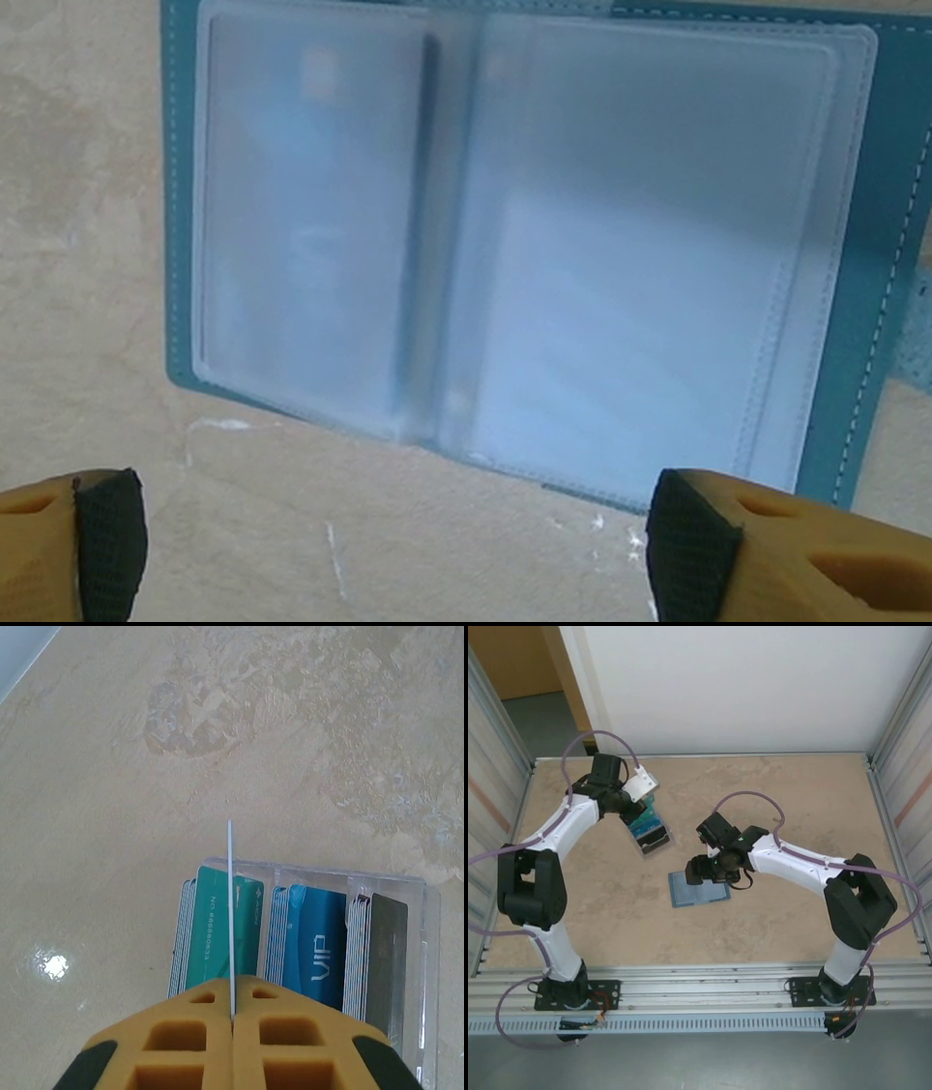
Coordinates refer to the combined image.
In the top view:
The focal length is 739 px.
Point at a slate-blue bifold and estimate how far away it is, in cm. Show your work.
Location: (543, 225)
Endpoints: (164, 225), (914, 274)
Size in pixels = √((914 - 164)² + (274 - 225)²) = 752 px
Actual size ≈ 15.9 cm
Depth = focal length × actual size / size in pixels = 739 × 15.9 / 752 = 15.6 cm
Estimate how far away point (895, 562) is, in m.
0.069
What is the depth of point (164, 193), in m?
0.185
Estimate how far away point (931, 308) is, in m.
0.130
